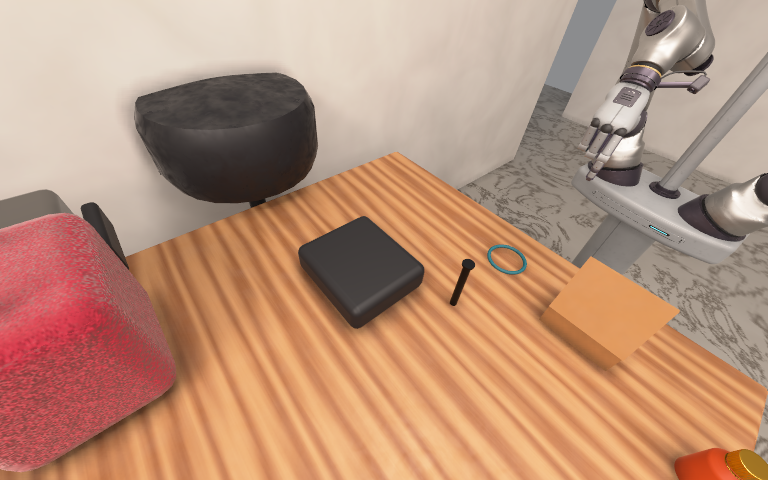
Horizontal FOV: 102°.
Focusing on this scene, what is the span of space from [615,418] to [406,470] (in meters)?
0.421

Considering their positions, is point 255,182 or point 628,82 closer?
point 628,82

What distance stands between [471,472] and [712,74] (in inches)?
142.33

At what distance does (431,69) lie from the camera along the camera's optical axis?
4.826 ft

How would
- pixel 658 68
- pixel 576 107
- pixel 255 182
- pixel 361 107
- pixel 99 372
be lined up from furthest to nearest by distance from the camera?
pixel 576 107 → pixel 361 107 → pixel 255 182 → pixel 658 68 → pixel 99 372

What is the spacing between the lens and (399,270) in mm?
726

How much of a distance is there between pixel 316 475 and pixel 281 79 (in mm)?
1017

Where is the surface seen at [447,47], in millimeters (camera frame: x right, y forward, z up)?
(297, 1456, 900)

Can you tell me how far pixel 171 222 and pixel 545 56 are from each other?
93.89 inches

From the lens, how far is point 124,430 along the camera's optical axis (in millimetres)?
541

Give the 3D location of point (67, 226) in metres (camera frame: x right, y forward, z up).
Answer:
(-0.504, 0.496, 0.022)

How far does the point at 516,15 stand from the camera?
1.647 metres

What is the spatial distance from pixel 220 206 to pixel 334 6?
79.7cm

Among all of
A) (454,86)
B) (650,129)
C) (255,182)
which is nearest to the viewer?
(255,182)

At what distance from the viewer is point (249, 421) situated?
56.2 cm

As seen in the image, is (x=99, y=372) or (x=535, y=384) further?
(x=535, y=384)

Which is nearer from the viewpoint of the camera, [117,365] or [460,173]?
[117,365]

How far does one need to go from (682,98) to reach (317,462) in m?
3.806

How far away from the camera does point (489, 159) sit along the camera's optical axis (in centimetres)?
243.6

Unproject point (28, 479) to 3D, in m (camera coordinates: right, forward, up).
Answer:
(-0.557, 0.488, -0.375)

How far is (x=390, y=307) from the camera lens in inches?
29.43

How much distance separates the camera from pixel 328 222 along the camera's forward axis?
0.943 meters

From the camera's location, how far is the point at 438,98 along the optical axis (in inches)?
63.92
